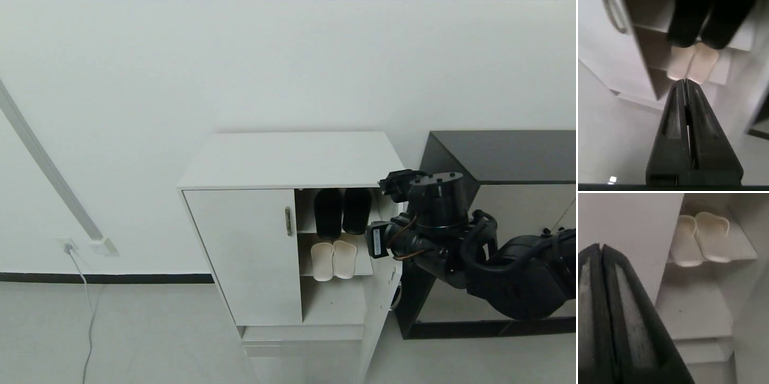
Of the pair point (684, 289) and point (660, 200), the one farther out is point (684, 289).
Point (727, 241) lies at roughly 33.9 in from the camera.
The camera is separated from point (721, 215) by 36.4 in.
